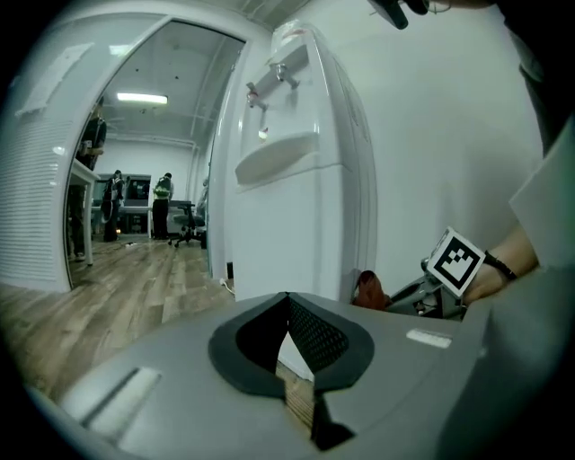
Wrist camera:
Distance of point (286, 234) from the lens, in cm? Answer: Approx. 21.0 cm.
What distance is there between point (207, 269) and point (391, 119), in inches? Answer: Approx. 49.5 in.
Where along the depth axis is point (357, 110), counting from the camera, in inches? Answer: Approx. 10.4 in.
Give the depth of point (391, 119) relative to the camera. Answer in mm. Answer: Approx. 292 mm.
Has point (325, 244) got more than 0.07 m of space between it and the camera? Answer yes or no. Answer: Yes.
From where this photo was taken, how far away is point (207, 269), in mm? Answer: Approx. 885 mm.
